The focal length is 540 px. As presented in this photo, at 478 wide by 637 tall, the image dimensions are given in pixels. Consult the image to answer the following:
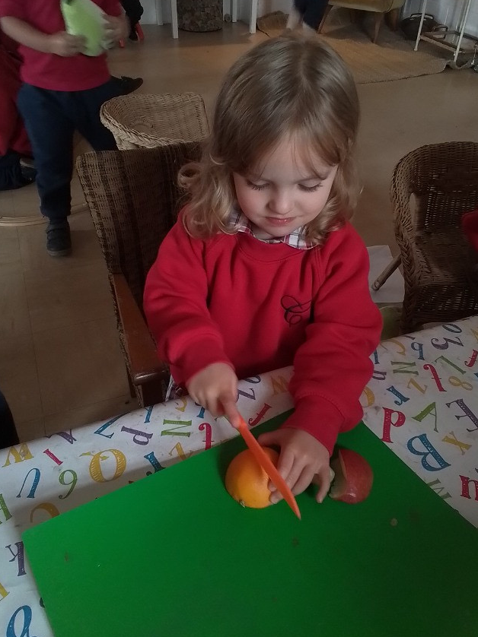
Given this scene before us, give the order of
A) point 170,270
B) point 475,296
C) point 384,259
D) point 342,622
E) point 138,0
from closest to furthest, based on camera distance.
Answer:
point 342,622
point 170,270
point 475,296
point 384,259
point 138,0

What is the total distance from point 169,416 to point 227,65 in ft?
12.8

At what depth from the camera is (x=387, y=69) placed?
13.6 ft

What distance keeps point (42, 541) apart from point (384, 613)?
33 centimetres

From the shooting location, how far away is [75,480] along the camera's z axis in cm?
60

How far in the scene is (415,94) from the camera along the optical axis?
377 centimetres

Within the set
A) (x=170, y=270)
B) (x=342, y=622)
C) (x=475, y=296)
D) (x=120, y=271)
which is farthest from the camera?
(x=475, y=296)

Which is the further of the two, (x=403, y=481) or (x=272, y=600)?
(x=403, y=481)

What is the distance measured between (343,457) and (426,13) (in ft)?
18.5

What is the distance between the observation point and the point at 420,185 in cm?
152

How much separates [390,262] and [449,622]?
5.77 ft

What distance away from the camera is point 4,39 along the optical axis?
266cm

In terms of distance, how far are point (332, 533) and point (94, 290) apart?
1.67 m

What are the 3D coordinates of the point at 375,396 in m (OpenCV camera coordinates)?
(0.18, 0.10, 0.72)

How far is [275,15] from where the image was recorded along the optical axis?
17.4ft

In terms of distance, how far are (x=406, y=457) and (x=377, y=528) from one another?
4.4 inches

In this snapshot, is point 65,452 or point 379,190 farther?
point 379,190

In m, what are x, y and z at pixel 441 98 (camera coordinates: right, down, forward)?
(1.41, -1.53, 3.75)

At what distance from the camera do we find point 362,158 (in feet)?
9.62

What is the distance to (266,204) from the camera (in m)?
0.71

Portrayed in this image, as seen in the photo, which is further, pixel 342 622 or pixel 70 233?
pixel 70 233

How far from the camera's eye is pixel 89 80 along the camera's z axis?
190cm

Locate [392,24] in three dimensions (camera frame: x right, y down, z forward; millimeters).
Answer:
(1419, -2719, 4997)
